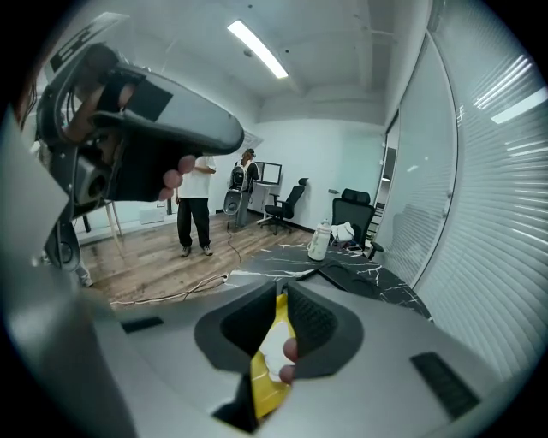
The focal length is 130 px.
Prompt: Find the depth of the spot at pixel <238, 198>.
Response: 2.37 m

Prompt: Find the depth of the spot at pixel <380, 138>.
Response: 1.79 m

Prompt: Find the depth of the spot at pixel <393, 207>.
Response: 1.03 m

